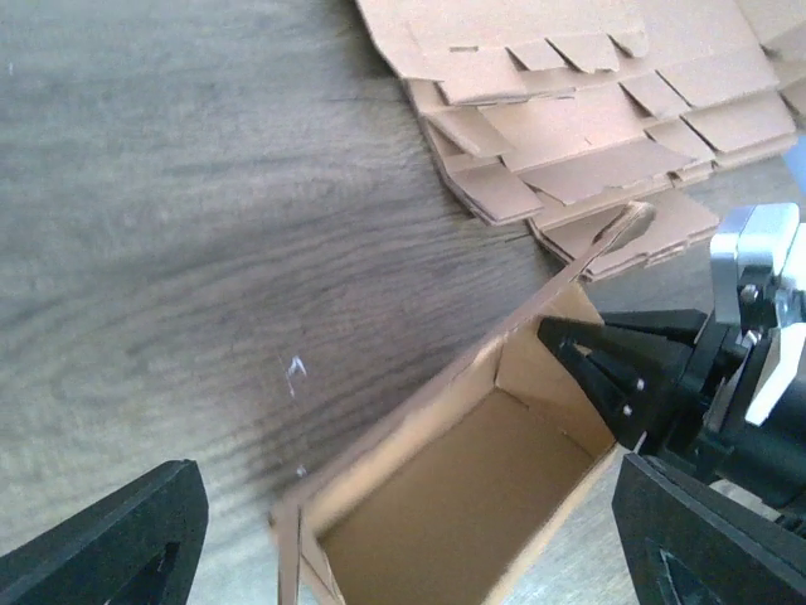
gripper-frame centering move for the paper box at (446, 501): right 2.2 centimeters / down 15.7 centimeters
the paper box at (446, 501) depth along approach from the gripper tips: 14.7 centimeters
